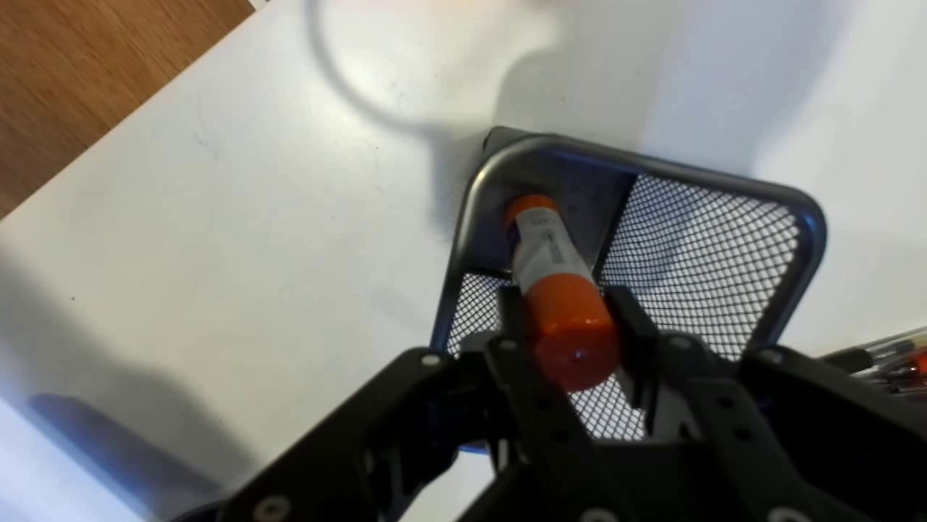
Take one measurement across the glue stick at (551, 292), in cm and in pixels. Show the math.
True size ~ 2.2 cm
Edge pixels: (524, 301), (592, 281)
Size in pixels = sqrt((592 - 524)**2 + (301 - 281)**2) = 71 px
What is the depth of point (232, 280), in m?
0.26
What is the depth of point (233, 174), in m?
0.23
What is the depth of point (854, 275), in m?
0.27
